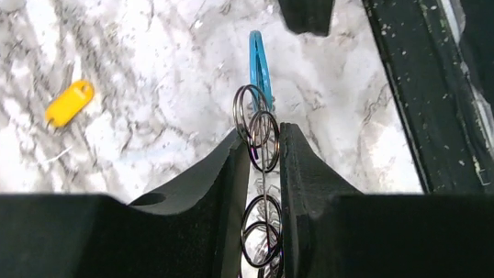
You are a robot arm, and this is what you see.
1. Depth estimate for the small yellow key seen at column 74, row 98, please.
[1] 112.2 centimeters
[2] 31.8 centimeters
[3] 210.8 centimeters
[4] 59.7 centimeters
2
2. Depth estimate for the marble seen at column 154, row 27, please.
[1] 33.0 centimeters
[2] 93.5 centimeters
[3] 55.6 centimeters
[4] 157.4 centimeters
1
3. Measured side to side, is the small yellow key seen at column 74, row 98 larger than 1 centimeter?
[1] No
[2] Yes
2
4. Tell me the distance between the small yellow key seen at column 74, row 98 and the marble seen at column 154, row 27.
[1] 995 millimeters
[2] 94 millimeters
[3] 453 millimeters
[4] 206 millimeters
2
